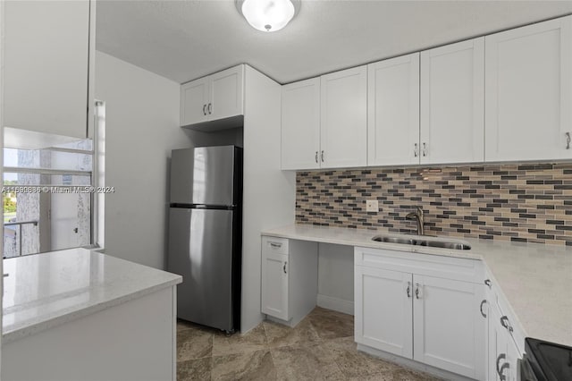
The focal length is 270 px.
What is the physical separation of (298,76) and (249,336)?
7.99 feet

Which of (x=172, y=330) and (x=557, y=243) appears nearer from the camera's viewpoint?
(x=172, y=330)

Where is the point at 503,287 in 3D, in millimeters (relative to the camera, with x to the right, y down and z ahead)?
(888, 396, 1113)

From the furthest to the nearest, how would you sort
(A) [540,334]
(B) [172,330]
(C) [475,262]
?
(C) [475,262]
(B) [172,330]
(A) [540,334]

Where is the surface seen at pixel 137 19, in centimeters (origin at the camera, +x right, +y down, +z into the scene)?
(-98, -112, 179)

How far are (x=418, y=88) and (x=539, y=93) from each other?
0.73m

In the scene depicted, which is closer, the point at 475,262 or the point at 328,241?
the point at 475,262

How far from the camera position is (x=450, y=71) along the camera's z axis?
6.70 ft

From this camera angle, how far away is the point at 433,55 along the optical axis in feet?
6.88

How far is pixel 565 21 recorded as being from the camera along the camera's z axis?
170cm

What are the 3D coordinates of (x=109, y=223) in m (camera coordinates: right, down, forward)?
(-1.50, 0.28, 2.31)

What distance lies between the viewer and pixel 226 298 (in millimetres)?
2332

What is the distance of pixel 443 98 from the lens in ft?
6.79

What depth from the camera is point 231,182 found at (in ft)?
7.63

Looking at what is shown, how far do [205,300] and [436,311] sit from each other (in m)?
1.84

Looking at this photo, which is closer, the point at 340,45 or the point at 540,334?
the point at 540,334

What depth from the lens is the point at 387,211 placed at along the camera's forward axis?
8.48ft

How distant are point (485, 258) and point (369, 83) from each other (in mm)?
1595

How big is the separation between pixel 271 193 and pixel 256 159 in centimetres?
40

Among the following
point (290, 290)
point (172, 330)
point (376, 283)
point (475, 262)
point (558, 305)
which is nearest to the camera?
point (558, 305)

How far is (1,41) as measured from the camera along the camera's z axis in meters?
0.47

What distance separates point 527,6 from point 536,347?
1946 millimetres

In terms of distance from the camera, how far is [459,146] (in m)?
2.02
